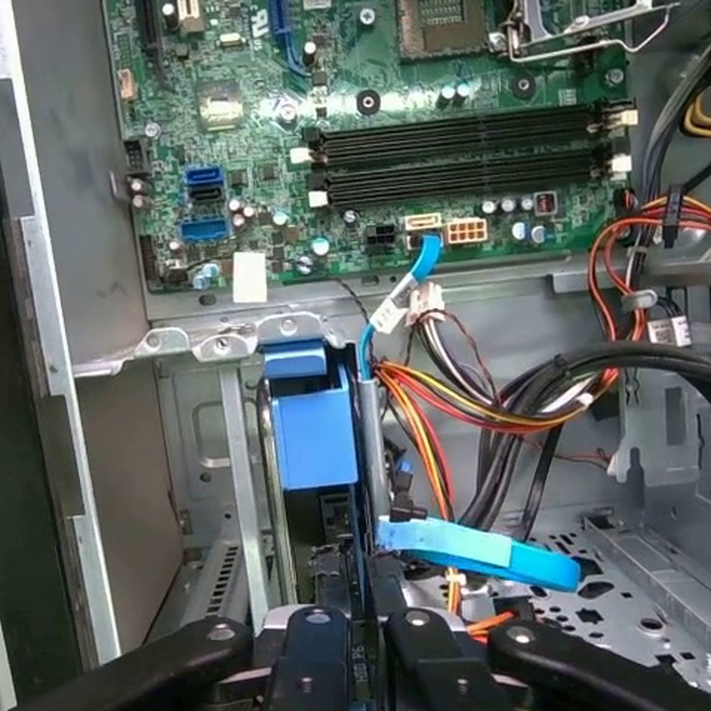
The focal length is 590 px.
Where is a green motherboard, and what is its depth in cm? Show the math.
Position in the image: (313, 134)
Endpoints: (125, 146), (615, 116)
Apparent size = √((615 − 125)² + (146 − 116)²) = 491 px
Physical size ≈ 23.4 cm
Distance from the camera = focal length × physical size / apparent size = 590 × 23.4 / 491 = 28.1 cm
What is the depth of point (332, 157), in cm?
28.2
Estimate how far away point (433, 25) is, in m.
0.279
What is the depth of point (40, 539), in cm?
14.6
